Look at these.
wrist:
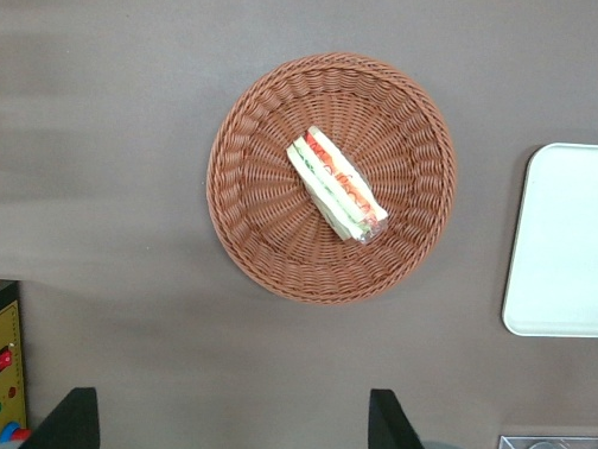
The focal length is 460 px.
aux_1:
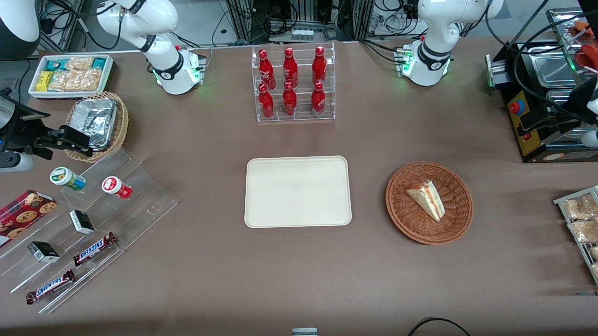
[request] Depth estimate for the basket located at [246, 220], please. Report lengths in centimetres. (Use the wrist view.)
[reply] Approximately 58.3 cm
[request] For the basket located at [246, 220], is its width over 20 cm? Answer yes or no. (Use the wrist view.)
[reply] Yes
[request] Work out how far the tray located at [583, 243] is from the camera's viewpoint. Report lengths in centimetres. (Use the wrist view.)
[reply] Approximately 62.5 cm
